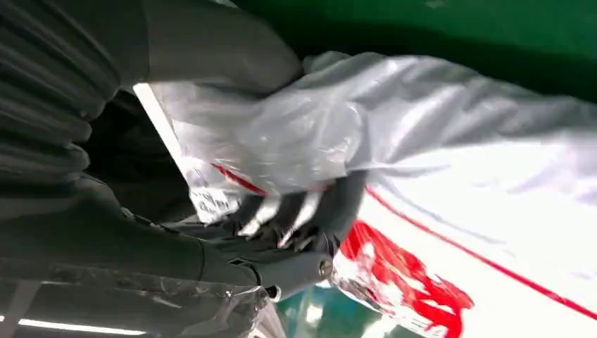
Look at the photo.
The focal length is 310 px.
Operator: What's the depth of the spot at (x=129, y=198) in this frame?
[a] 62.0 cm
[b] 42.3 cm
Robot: a
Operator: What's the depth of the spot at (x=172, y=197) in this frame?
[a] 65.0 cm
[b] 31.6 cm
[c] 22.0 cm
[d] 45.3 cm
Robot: a
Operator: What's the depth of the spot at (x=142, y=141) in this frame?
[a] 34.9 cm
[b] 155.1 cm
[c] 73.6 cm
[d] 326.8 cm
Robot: c
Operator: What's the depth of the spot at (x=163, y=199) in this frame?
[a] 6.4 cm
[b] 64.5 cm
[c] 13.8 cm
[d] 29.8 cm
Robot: b
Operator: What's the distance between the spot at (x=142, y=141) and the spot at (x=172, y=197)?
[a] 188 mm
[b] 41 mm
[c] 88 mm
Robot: a
